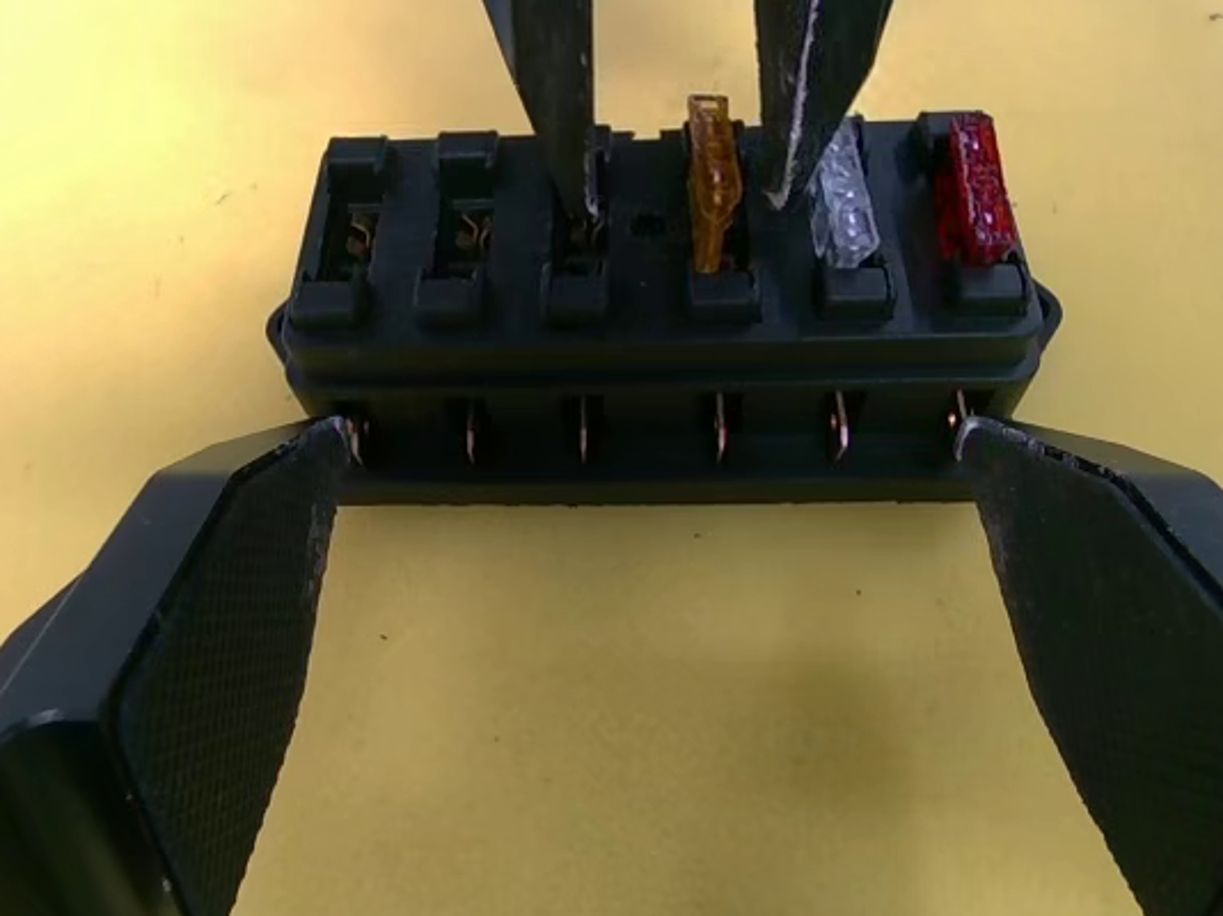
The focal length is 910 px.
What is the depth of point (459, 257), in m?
0.12
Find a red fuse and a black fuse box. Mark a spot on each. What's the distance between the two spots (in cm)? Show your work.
Red fuse: at (976, 223), depth ~ 10.1 cm
Black fuse box: at (514, 353), depth ~ 10.7 cm
Difference across the image ~ 5.4 cm
Depth difference = 10.7 - 10.1 = 0.6 cm
Total distance = sqrt(difference across the image**2 + depth difference**2) = sqrt(5.4**2 + 0.6**2) = 5.4 cm
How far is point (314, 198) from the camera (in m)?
0.12
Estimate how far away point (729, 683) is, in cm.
11.0
